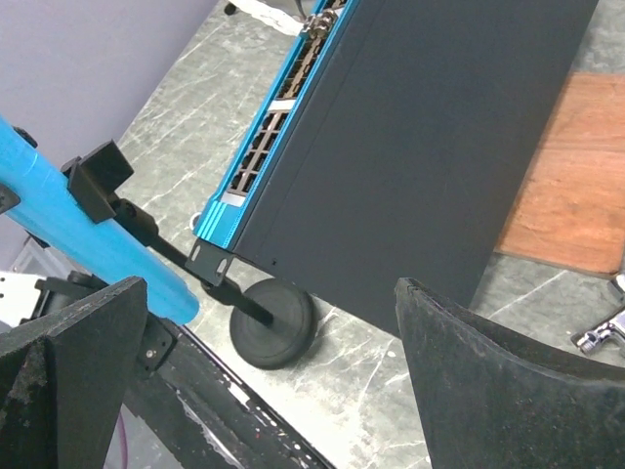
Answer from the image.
Between the spot at (x=24, y=271) and the wooden board @ (x=591, y=166), how far is it? Use a full sentence.
As the crow flies, the wooden board @ (x=591, y=166) to the spot at (x=24, y=271) is 33.8 inches.
How far is the spot at (x=347, y=351) from where the picture was taken? Use a full sentence.
From where the picture was taken, the spot at (x=347, y=351) is about 19.3 inches away.
Which one is farther, camera-wise: the wooden board @ (x=591, y=166) or the spot at (x=338, y=112)? Use a full sentence.
Of the wooden board @ (x=591, y=166) and the spot at (x=338, y=112), the more remote from the camera is the wooden board @ (x=591, y=166).
